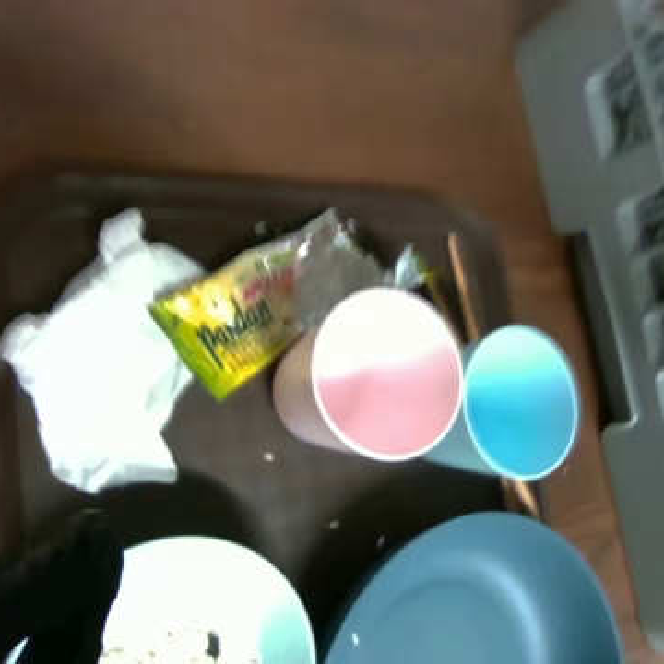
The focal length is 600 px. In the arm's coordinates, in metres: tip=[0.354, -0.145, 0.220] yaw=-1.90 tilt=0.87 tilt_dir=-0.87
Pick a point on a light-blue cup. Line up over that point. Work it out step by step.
Light-blue cup: at (511, 434)
Where the gripper would land: (155, 503)
Error right in the picture ≈ 0.170 m
Error up in the picture ≈ 0.039 m
Picture right, in the arm's axes = (cos(yaw), sin(yaw)) = (cos(-1.90), sin(-1.90)) = (-0.323, -0.946)
Picture up, in the arm's axes = (-sin(yaw), cos(yaw)) = (0.946, -0.323)
Move = error right × picture right + error up × picture up = 0.170 × (-0.323, -0.946) + 0.039 × (0.946, -0.323) = (-0.018, -0.173) m
Goal = tip + move = (0.354, -0.145) + (-0.018, -0.173) = (0.336, -0.318) m
Distance to move = √((-0.018)² + (-0.173)²) = 0.174 m
Lined up before the move (within 0.02 m)? 0.174 ≥ 0.02, so no
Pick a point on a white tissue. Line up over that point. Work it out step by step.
White tissue: at (94, 360)
Where the gripper would land: (155, 503)
Error right in the picture ≈ -0.035 m
Error up in the picture ≈ 0.062 m
Picture right, in the arm's axes = (cos(yaw), sin(yaw)) = (cos(-1.90), sin(-1.90)) = (-0.323, -0.946)
Picture up, in the arm's axes = (-sin(yaw), cos(yaw)) = (0.946, -0.323)
Move = error right × picture right + error up × picture up = -0.035 × (-0.323, -0.946) + 0.062 × (0.946, -0.323) = (0.070, 0.013) m
Goal = tip + move = (0.354, -0.145) + (0.070, 0.013) = (0.424, -0.132) m
Distance to move = √(0.070² + 0.013²) = 0.071 m
Lined up before the move (within 0.02 m)? 0.071 ≥ 0.02, so no
